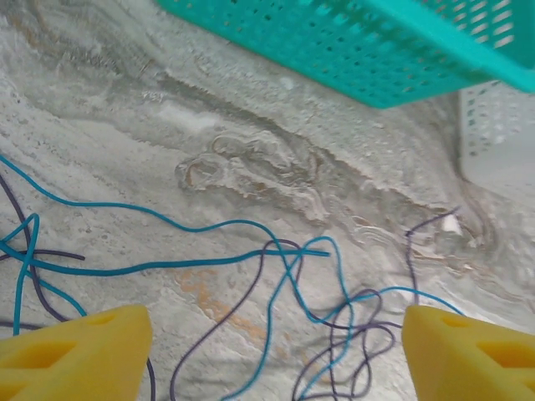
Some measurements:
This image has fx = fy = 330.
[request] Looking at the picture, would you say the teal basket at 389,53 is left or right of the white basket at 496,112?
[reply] Left
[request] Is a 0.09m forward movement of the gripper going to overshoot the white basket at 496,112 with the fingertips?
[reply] Nope
